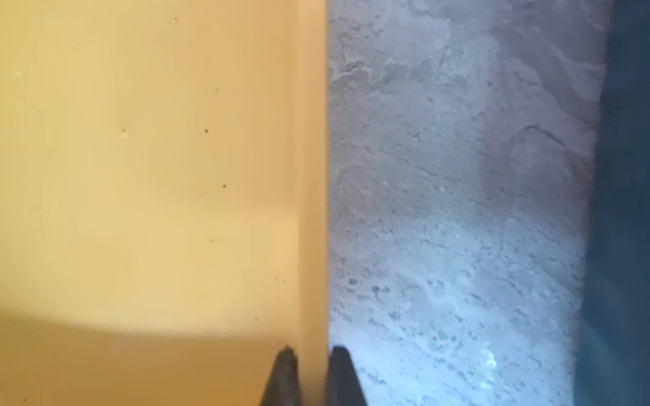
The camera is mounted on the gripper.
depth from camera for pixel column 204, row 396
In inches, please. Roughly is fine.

6 in

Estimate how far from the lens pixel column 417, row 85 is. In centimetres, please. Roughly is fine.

14 cm

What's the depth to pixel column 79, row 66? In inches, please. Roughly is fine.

6 in

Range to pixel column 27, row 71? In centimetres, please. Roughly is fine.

15 cm

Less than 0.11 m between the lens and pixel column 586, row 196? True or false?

False

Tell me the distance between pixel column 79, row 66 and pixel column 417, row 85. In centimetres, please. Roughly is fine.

12 cm

